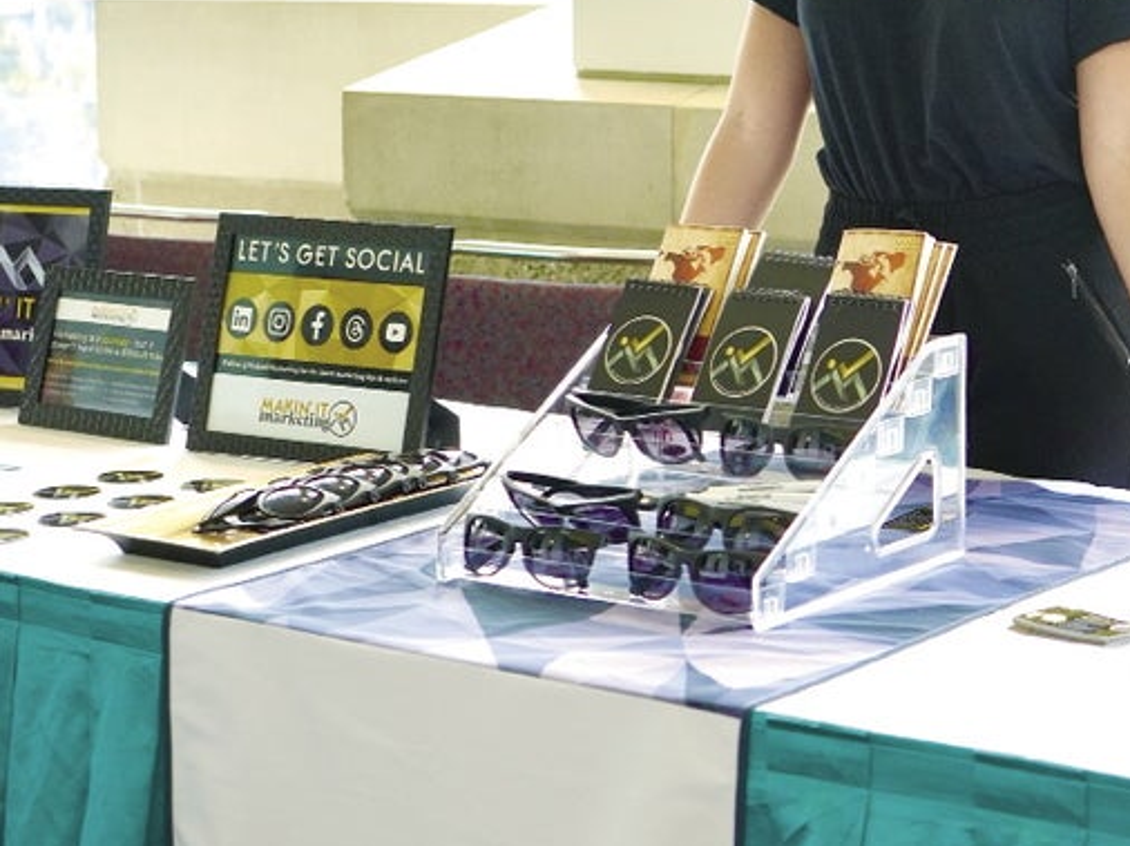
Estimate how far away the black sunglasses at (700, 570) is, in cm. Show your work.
Edge pixels: (627, 550), (763, 562)
True span ≈ 9.0 cm
Span in the image = sqrt((763 - 627)^2 + (562 - 550)^2) = 137 px
Focal length ≈ 2400 px
Depth = focal length * true span / span in the image = 2400 * 9.0 / 137 = 157.7 cm
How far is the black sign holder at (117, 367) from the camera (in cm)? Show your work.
Edge pixels: (122, 272), (94, 437)
True span ≈ 15.3 cm
Span in the image = sqrt((122 - 94)^2 + (437 - 272)^2) = 167 px
Depth = focal length * true span / span in the image = 2400 * 15.3 / 167 = 219.9 cm
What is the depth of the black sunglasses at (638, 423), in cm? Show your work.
Edge pixels: (569, 418), (703, 432)
True span ≈ 9.7 cm
Span in the image = sqrt((703 - 569)^2 + (432 - 418)^2) = 135 px
Depth = focal length * true span / span in the image = 2400 * 9.7 / 135 = 172.4 cm
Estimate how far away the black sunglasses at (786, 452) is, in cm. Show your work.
Edge pixels: (718, 432), (855, 435)
True span ≈ 9.6 cm
Span in the image = sqrt((855 - 718)^2 + (435 - 432)^2) = 137 px
Depth = focal length * true span / span in the image = 2400 * 9.6 / 137 = 168.2 cm
